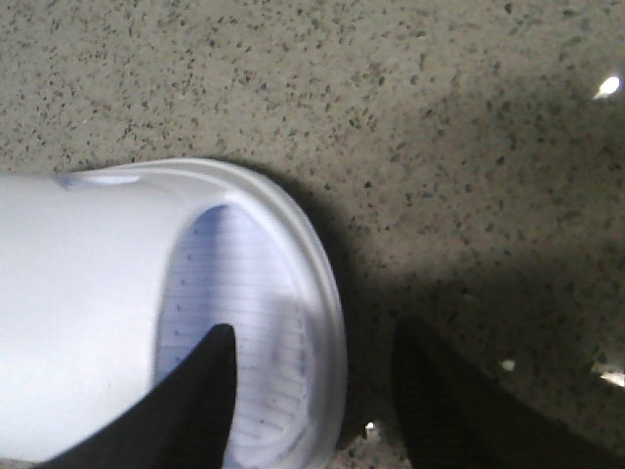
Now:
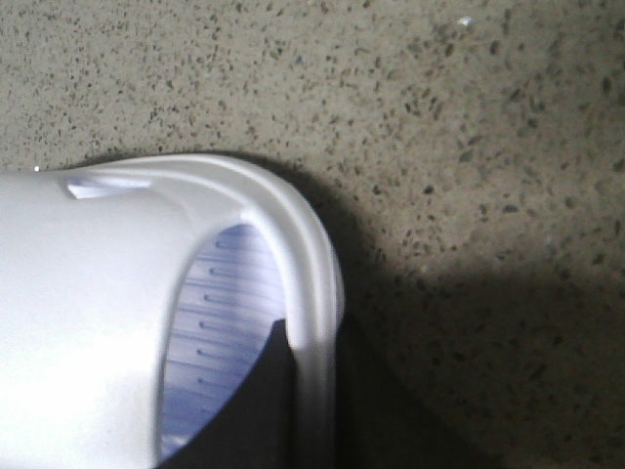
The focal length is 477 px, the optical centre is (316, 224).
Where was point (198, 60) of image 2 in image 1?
[173, 84]
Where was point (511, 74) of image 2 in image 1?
[425, 98]
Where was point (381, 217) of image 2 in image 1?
[331, 207]
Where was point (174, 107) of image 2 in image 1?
[148, 124]
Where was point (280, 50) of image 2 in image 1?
[248, 78]
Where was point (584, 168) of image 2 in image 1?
[477, 163]
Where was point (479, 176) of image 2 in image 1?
[405, 172]
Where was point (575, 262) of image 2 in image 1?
[474, 231]
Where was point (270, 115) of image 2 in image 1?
[238, 129]
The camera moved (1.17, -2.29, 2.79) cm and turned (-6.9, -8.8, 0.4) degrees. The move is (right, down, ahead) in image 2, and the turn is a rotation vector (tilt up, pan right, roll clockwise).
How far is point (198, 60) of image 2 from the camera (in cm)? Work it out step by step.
In image 1: (173, 84)
Lens distortion: small
With the camera's turn undone = (173, 84) rotated by (6.9, 8.8, -0.4) degrees = (244, 26)
Disparity in x = 244 - 198 = 46 px
Pixels from centre = 244 - 316 = -72 px
Depth = (focal length * move right - pixels from centre * move ahead) / disparity = (477 * 1.17 - (-72) * 2.79) / 46 = (558.09 - (-200.88)) / 46 = 758.97 / 46 = 16.5 cm
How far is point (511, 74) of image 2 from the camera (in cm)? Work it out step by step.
In image 1: (425, 98)
Lens distortion: small
With the camera's turn undone = (425, 98) rotated by (6.9, 8.8, -0.4) degrees = (511, 25)
Disparity in y = 25 - 74 = -49 px
Pixels from centre = 25 - 224 = -199 px
Depth = (focal length * move down - pixels from centre * move ahead) / disparity = (477 * (-2.29) - (-199) * 2.79) / (-49) = (-1092.33 - (-555.21)) / (-49) = -537.12 / (-49) = 11.0 cm
